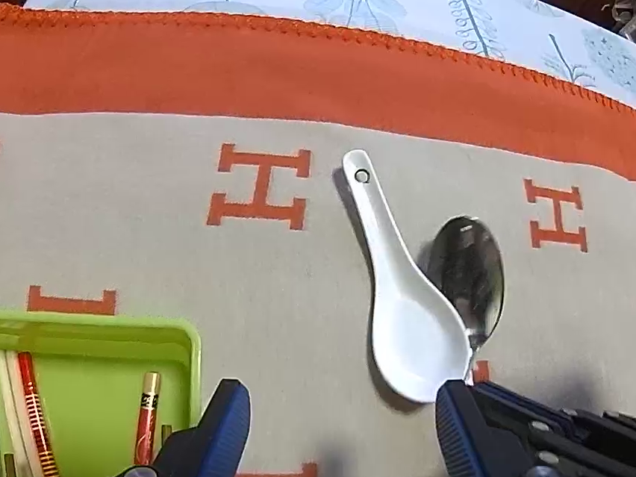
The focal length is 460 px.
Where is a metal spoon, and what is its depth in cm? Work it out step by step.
Pixel: (469, 273)
Edges: (441, 227), (499, 317)
Size in the image = √((499 − 441)² + (317 − 227)²) = 107 px
Actual size ≈ 5.2 cm
Depth = focal length × actual size / size in the image = 460 × 5.2 / 107 = 22.4 cm
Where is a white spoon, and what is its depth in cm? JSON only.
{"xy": [404, 310], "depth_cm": 20.9}
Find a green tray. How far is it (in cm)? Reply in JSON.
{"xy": [57, 334], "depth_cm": 14.5}
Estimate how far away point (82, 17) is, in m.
0.223
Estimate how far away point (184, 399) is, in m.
0.177
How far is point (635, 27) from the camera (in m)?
0.756
